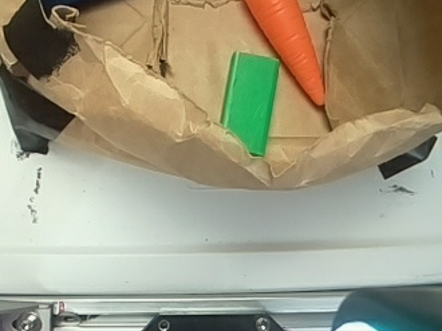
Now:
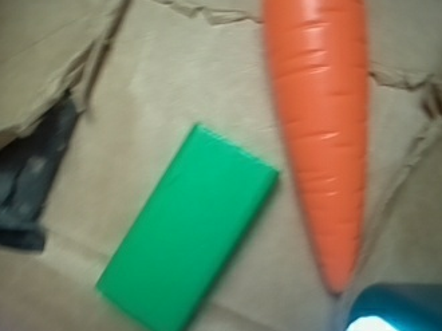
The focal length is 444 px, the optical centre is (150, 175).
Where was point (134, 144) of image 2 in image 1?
[199, 77]
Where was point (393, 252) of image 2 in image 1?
[335, 80]
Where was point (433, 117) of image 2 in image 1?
[329, 18]
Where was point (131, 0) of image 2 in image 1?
[168, 7]
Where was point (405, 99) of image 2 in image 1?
[313, 15]
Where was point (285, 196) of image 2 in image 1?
[282, 73]
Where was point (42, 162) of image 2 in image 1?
hidden
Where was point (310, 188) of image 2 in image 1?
[294, 62]
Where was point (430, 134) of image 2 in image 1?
[331, 25]
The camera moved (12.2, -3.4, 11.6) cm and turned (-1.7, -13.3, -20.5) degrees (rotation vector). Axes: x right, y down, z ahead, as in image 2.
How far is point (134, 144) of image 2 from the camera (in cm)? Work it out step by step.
Match in image 1: (199, 77)
Lens distortion: small
Corrected for the turn = (199, 77) rotated by (1.7, 13.3, 20.5) degrees = (343, 101)
Parallax in x = 343 − 134 = 209 px
Pixels from centre = 343 − 150 = 193 px
Depth = (focal length × move right − pixels from centre × move ahead) / parallax = (444 × 12.2 − 193 × 11.6) / 209 = (5416.8 − 2238.8) / 209 = 3178 / 209 = 15.2 cm
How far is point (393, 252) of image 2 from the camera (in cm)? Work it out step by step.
Match in image 1: (335, 80)
Lens distortion: too large to triangulate
Depth by eye ≈ 12.4 cm
